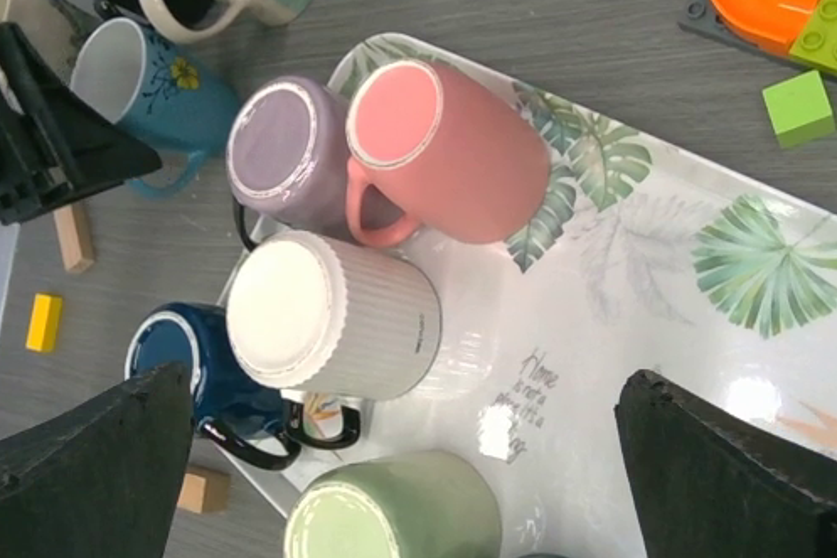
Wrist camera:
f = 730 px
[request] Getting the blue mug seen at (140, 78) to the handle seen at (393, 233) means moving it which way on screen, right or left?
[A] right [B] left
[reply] A
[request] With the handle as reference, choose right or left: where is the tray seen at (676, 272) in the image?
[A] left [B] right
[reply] B
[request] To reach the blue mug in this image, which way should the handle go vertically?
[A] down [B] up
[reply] B
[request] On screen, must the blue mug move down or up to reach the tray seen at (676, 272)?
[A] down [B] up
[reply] A
